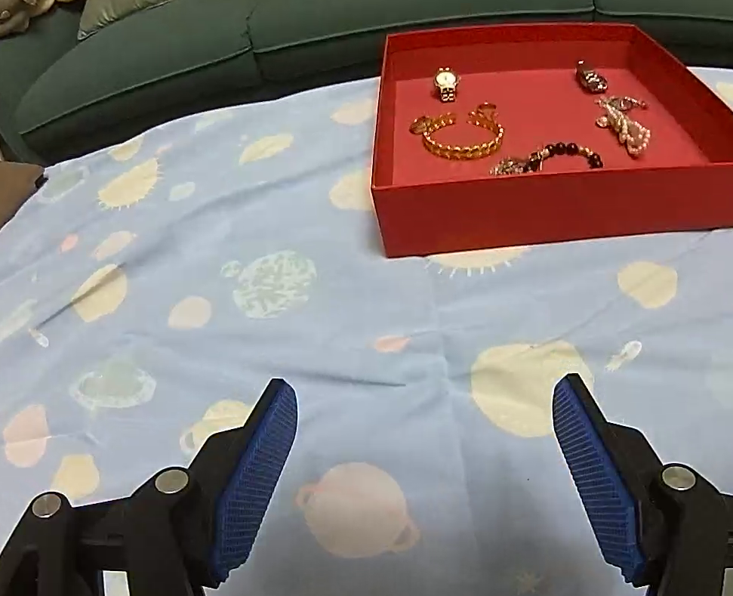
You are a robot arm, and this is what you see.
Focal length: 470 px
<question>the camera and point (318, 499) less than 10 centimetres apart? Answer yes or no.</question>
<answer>no</answer>
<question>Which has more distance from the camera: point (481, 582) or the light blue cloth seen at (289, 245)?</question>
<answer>My answer is the light blue cloth seen at (289, 245).</answer>
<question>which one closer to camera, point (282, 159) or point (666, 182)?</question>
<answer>It's point (666, 182).</answer>
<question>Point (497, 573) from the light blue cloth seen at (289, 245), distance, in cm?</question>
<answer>Just about 21.3 centimetres.</answer>
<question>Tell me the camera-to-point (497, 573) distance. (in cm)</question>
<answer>I'd estimate 14.7 centimetres.</answer>
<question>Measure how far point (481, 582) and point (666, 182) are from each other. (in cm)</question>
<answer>roughly 20.9 centimetres</answer>
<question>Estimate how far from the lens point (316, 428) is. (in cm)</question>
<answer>Roughly 20.1 centimetres from the viewpoint.</answer>
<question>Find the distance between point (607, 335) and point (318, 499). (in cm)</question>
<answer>Just about 14.9 centimetres.</answer>
